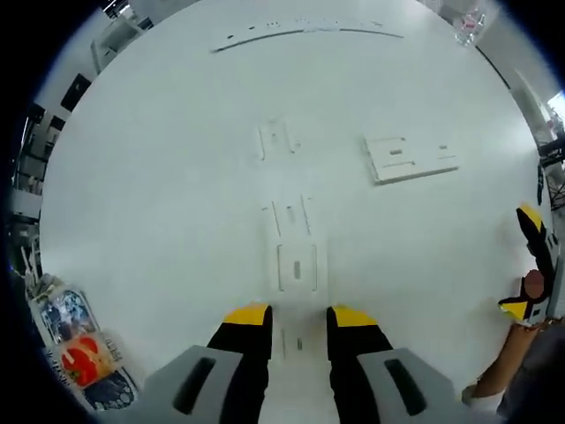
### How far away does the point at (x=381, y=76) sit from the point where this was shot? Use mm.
151 mm

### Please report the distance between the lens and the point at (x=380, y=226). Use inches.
5.4 in

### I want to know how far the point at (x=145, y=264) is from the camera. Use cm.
14.6 cm

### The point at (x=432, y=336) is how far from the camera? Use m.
0.122 m

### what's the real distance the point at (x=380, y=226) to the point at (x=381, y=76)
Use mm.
173 mm

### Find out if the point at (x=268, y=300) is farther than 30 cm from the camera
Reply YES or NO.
NO

